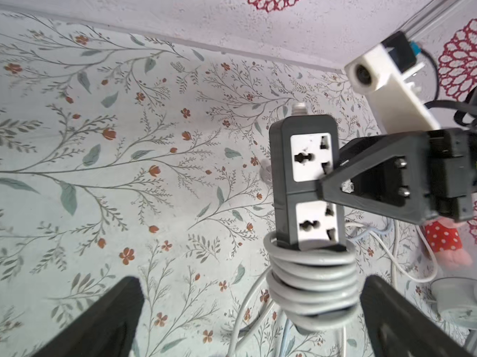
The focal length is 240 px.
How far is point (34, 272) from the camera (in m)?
0.235
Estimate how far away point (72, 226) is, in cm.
26.3
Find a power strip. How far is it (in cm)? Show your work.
Location: (303, 136)
Endpoints: (302, 115), (311, 248)
Apparent size = √((311 − 302)² + (248 − 115)²) = 133 px
Actual size ≈ 9.4 cm
Distance from the camera = focal length × actual size ÷ apparent size = 240 × 9.4 ÷ 133 = 17.0 cm
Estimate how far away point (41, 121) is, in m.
0.281
